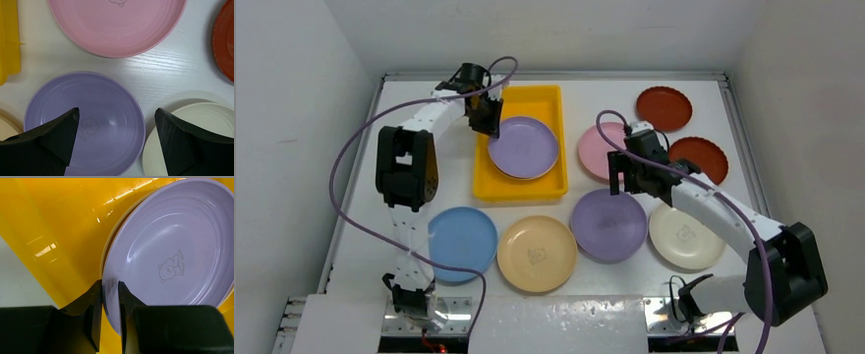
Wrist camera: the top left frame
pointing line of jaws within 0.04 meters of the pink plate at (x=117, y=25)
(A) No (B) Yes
(B)
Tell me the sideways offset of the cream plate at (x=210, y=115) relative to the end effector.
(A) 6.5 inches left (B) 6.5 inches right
(B)
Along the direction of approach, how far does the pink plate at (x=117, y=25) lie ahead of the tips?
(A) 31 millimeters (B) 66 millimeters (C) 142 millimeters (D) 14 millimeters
(C)
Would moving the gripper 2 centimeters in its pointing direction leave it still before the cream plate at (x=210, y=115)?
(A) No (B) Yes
(B)
